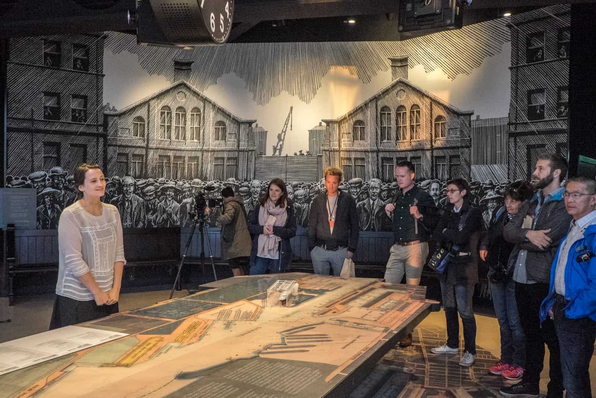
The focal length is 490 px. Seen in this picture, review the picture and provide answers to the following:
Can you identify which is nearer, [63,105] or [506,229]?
[506,229]

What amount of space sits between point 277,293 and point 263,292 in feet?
1.32

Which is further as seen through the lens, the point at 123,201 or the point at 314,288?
the point at 123,201

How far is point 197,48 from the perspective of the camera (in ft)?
30.4

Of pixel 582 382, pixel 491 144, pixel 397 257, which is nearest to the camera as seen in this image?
pixel 582 382

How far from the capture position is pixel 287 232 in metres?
5.71

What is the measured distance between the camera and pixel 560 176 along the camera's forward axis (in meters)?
3.63

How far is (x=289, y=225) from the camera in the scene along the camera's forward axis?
5.83 metres

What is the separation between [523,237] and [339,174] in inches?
88.8

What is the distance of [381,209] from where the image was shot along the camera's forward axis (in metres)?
8.32

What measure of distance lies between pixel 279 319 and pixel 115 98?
727 centimetres

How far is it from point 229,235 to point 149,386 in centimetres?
540

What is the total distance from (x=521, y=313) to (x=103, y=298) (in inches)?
120

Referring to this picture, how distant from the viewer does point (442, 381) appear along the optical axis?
4113 millimetres

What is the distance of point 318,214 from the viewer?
5.48 metres

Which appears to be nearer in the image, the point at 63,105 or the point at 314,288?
the point at 314,288

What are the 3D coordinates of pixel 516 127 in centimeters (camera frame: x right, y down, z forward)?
(323, -106, 729)

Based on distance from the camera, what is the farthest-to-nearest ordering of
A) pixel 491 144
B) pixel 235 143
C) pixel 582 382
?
pixel 235 143, pixel 491 144, pixel 582 382

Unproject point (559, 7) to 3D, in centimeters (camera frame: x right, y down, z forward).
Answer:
(356, -261, 671)

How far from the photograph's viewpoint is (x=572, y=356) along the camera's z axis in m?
2.90

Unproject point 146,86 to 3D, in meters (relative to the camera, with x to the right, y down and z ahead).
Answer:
(-2.78, -2.06, 9.03)

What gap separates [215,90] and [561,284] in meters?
7.35

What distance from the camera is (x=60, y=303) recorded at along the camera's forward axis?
3.17 m
